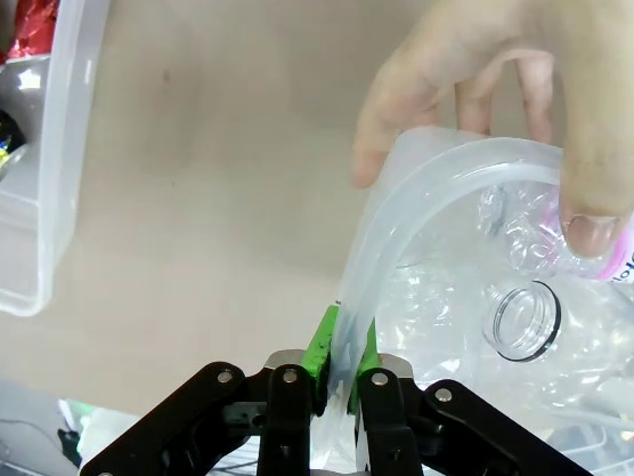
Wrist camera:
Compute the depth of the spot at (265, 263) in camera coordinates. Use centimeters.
37.4 cm
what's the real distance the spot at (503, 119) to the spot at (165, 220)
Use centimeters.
30.5 cm
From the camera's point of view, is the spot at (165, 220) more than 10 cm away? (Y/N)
Y
